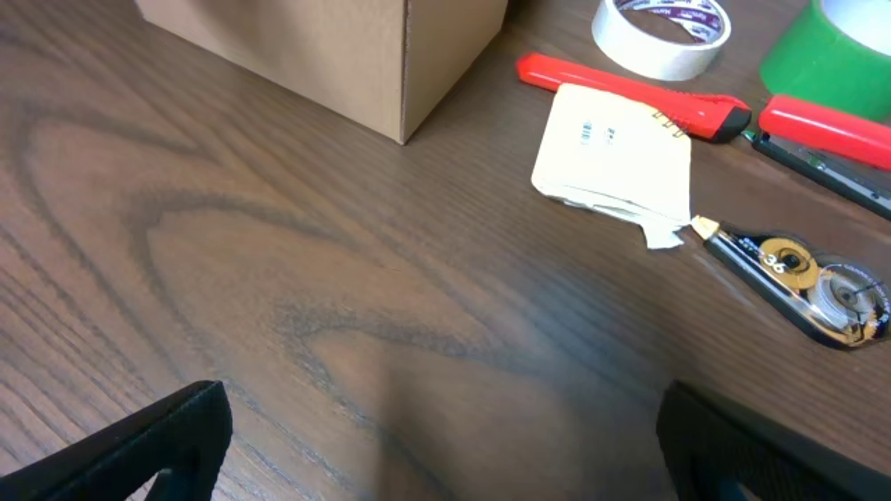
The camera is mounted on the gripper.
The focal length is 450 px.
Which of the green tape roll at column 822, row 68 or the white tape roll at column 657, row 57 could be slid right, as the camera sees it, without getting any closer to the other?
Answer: The green tape roll
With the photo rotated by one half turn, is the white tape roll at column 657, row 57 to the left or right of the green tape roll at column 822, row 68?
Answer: Right
